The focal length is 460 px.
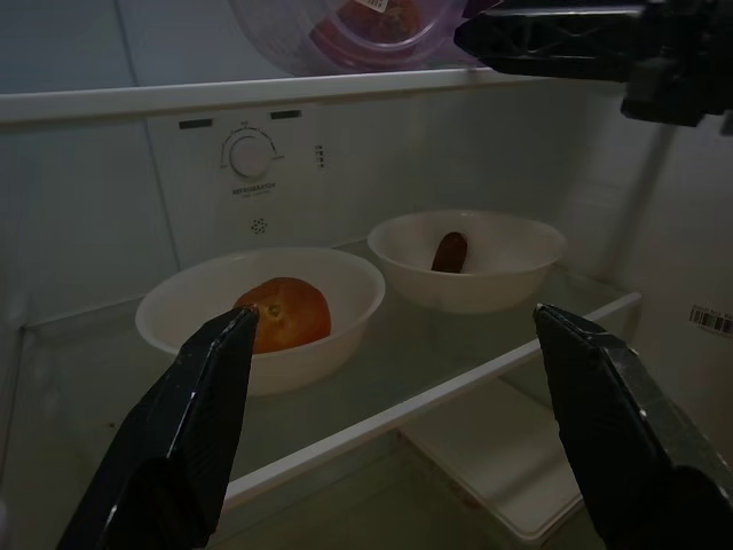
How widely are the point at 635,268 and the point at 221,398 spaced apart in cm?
39.0

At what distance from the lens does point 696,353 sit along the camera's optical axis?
0.35 metres

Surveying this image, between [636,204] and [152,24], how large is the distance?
428 millimetres

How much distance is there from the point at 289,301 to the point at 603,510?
0.23m

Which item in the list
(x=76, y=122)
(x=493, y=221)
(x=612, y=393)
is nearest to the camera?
(x=612, y=393)

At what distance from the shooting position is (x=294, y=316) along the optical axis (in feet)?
0.94

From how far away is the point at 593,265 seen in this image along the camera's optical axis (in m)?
0.41

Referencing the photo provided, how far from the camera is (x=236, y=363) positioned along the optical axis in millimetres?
89

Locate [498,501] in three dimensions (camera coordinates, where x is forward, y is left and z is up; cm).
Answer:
(41.8, -12.1, -20.8)

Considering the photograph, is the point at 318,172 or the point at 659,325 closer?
the point at 659,325

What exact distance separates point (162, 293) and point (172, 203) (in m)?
0.14

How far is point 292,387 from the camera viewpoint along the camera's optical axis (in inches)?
11.05

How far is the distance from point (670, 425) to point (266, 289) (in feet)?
0.84

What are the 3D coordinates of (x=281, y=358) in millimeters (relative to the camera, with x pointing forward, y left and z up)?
(250, 47, -45)

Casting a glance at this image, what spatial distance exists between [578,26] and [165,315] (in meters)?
0.29

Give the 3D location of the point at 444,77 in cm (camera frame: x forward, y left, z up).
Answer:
(19.6, -3.4, 8.5)

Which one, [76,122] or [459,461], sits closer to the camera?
[76,122]

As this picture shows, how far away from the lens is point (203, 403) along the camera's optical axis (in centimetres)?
7.3

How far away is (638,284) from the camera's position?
37.9cm

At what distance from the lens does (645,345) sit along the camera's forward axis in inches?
15.24

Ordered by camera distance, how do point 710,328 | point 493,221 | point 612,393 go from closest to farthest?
point 612,393 < point 710,328 < point 493,221

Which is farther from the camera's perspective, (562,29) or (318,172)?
(318,172)

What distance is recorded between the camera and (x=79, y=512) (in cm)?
5.8
